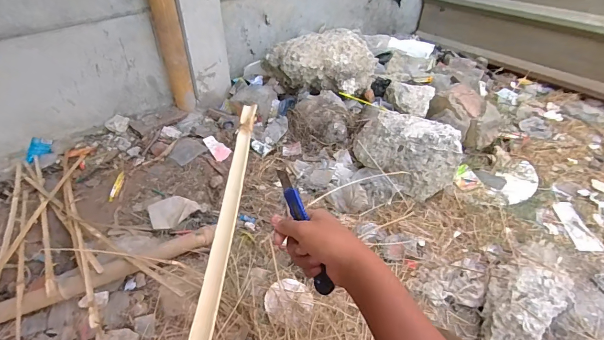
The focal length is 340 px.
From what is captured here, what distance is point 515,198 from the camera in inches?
45.07

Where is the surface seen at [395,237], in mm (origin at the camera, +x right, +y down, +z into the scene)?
(271, 196, 987)

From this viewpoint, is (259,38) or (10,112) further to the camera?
(259,38)

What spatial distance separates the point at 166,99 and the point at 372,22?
1159 millimetres

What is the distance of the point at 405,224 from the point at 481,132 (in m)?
0.473

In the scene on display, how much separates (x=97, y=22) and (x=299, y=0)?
0.848 m

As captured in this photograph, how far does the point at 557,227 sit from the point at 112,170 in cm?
150.3

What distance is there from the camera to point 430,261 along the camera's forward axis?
0.982 m

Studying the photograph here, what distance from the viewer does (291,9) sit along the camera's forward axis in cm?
157.1

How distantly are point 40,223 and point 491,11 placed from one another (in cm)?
208.7

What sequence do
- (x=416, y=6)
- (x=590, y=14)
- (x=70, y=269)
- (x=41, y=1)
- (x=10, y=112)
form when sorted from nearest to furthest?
1. (x=70, y=269)
2. (x=41, y=1)
3. (x=10, y=112)
4. (x=590, y=14)
5. (x=416, y=6)

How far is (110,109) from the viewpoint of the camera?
1.343m

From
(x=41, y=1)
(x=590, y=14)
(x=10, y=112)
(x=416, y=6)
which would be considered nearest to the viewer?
(x=41, y=1)

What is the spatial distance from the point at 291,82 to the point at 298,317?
0.918m

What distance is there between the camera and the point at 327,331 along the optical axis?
0.766m

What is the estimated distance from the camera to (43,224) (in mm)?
976

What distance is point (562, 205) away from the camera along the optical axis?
1.121 meters

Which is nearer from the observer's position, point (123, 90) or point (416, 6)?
point (123, 90)

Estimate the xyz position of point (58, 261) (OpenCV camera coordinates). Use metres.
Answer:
(-0.674, 0.252, 0.899)

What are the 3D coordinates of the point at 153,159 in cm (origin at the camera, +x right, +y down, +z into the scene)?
(-55.7, -3.9, 124.7)

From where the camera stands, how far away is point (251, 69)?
154.9 cm

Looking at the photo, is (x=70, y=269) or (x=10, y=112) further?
(x=10, y=112)

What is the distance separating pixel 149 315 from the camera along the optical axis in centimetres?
81.0
